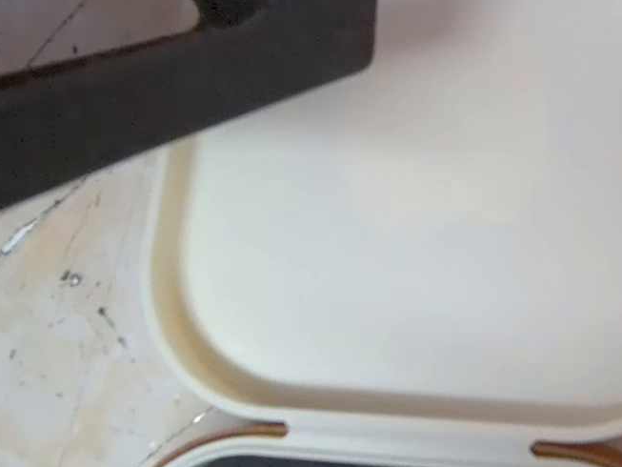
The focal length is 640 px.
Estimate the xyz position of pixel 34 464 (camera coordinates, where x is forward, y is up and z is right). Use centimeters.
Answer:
(15.3, -4.5, -5.5)

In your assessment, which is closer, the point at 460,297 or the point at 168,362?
the point at 460,297

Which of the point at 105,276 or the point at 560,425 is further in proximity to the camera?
the point at 105,276

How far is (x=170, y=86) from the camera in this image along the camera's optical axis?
0.290 feet

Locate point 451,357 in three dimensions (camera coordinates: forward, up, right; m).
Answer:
(0.121, -0.022, 0.028)

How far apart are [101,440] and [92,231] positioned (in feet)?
0.136

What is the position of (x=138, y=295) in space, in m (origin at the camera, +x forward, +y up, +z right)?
(0.150, -0.013, -0.034)

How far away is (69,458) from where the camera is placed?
0.150 metres

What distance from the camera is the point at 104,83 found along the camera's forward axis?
0.276 feet

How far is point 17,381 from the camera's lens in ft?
0.517

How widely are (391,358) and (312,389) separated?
1.7 cm

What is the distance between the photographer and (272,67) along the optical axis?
96 millimetres

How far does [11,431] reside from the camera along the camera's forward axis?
156 millimetres

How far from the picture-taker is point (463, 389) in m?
0.120

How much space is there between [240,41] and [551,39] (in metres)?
0.067

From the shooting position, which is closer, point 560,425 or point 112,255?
point 560,425

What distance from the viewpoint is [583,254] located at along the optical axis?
0.115 metres

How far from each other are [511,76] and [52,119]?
0.272ft

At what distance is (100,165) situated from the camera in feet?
0.281

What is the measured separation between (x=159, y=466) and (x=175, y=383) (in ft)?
0.050

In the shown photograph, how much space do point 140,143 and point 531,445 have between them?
7.9 cm
